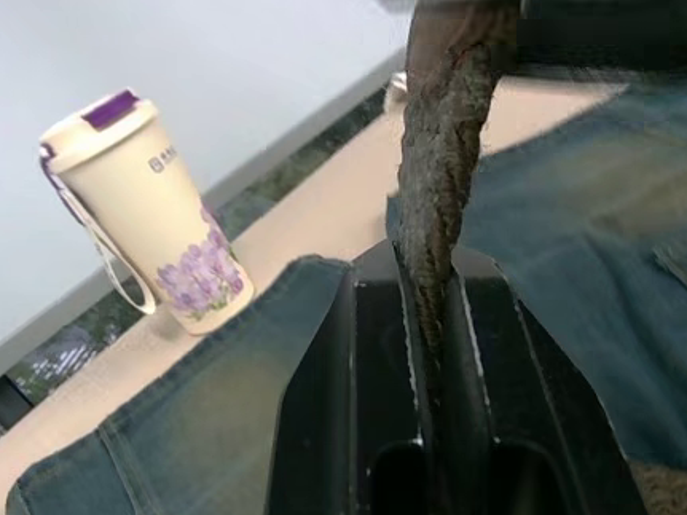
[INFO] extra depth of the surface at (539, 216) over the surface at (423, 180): 30.1 centimetres
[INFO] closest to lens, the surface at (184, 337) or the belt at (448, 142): the belt at (448, 142)
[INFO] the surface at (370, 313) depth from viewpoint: 7.1 centimetres
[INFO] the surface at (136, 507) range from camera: 33.7 centimetres
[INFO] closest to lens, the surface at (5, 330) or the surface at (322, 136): the surface at (5, 330)
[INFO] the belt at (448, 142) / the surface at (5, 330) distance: 62.7 centimetres
